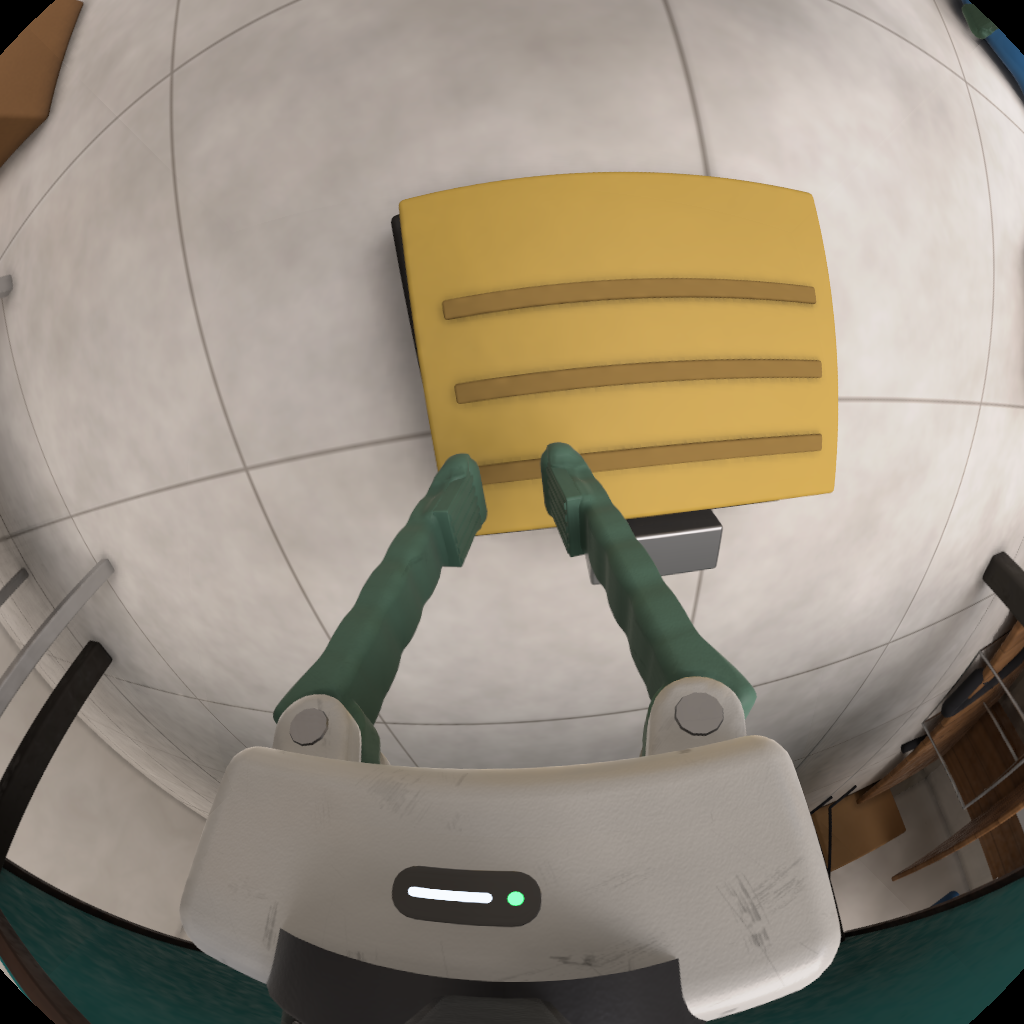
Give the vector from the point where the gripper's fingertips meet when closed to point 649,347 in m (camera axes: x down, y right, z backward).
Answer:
(-0.083, 0.079, -0.041)

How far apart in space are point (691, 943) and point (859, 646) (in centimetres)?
84.6

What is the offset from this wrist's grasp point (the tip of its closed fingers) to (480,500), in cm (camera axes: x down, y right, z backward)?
(0.7, -1.4, 0.5)

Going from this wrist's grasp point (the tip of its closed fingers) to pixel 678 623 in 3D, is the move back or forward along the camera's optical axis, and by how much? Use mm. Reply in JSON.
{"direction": "back", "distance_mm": 90}

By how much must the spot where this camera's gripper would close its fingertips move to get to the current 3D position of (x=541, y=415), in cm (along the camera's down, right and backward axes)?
(-4.4, 1.7, -5.8)

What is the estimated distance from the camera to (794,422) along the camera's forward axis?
225mm

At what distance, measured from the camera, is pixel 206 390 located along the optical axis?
34.6 centimetres

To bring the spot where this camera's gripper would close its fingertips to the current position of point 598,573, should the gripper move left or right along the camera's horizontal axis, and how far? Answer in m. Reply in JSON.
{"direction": "right", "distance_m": 0.027}

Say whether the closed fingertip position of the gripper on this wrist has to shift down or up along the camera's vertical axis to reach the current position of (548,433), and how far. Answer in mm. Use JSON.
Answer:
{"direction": "up", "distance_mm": 34}

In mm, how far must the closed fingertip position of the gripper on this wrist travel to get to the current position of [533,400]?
77

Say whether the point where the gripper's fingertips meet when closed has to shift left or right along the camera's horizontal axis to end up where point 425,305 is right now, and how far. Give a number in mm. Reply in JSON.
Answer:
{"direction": "left", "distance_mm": 51}

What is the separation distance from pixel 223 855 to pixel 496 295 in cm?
24.7

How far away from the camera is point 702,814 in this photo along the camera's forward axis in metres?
0.040

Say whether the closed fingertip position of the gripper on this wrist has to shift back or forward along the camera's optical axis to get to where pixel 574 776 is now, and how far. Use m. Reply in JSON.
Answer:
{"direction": "back", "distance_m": 0.126}

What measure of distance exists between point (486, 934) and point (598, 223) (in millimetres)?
276

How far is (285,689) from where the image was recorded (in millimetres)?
616

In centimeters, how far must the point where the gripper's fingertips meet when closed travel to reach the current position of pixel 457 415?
8.2

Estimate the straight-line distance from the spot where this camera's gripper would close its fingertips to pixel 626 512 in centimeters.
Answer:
10.4

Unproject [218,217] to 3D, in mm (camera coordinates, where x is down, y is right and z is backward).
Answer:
(-283, -282, -253)

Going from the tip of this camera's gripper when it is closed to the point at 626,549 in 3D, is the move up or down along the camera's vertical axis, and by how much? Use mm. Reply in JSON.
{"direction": "down", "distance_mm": 23}
